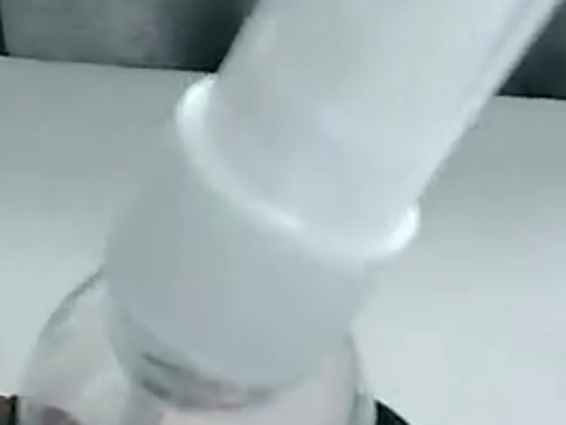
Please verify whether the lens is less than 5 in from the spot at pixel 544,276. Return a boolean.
false
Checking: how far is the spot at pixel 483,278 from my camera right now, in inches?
Somewhere near 12.1 in.
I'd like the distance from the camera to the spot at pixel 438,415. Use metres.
About 0.265 m from the camera.
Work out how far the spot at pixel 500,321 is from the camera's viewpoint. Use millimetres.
293 mm.
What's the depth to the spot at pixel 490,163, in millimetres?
Close to 353 mm.
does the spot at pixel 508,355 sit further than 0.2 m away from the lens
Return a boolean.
true
